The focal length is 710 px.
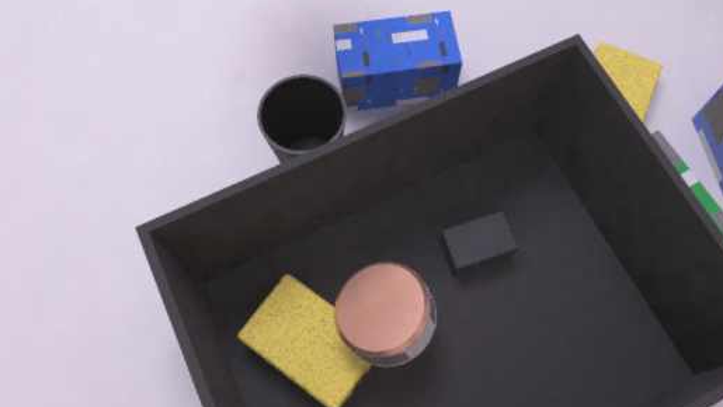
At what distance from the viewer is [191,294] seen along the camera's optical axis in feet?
2.063

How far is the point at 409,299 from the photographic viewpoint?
599mm

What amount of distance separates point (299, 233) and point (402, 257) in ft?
0.341

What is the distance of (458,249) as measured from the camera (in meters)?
0.673

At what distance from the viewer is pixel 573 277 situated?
2.283ft

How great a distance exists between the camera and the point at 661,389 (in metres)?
0.658

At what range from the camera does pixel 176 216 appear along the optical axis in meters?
0.545

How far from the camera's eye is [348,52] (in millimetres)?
707

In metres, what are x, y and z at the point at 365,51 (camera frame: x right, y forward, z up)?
(0.004, 0.707, 0.154)

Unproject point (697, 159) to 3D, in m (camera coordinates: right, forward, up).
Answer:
(0.358, 0.742, 0.047)

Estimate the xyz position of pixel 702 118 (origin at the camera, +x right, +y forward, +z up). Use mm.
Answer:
(362, 735, 90)

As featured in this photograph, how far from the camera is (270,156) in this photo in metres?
0.748

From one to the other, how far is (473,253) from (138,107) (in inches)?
15.49

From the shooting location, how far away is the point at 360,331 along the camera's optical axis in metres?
0.599
